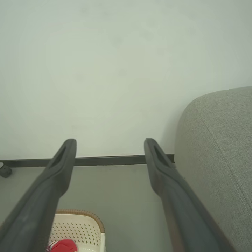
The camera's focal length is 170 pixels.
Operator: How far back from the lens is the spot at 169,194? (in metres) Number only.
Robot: 0.073
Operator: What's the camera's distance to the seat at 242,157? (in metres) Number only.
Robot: 0.261
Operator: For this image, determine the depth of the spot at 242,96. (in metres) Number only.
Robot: 0.392
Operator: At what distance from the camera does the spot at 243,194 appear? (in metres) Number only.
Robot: 0.222
